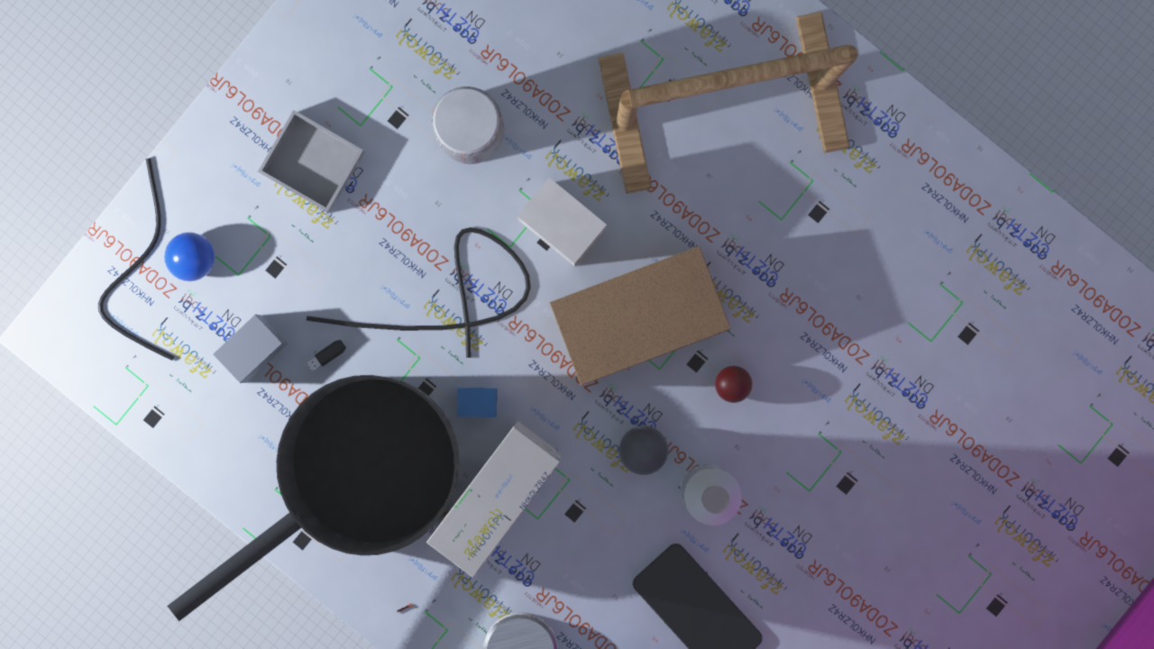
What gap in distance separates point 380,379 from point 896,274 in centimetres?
60.8

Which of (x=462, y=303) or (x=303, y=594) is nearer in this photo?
(x=462, y=303)

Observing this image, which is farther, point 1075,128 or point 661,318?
point 1075,128

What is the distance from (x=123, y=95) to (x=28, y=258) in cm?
27.6

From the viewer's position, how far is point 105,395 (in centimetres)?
276.1

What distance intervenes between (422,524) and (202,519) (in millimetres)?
829

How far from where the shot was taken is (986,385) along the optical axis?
2763 mm

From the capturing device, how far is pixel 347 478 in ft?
9.04

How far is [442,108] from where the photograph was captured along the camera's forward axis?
8.667 feet

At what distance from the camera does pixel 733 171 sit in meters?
2.77

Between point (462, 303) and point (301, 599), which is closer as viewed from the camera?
point (462, 303)

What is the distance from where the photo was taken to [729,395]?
272.5 cm

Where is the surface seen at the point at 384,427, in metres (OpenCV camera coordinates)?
(-0.221, 0.119, 2.757)

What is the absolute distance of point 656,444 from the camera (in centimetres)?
271.0

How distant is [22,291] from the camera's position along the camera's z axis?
350.0 centimetres

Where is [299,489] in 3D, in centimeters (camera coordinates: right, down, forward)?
(-31.9, 18.9, 275.6)

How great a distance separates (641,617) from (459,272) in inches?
17.69
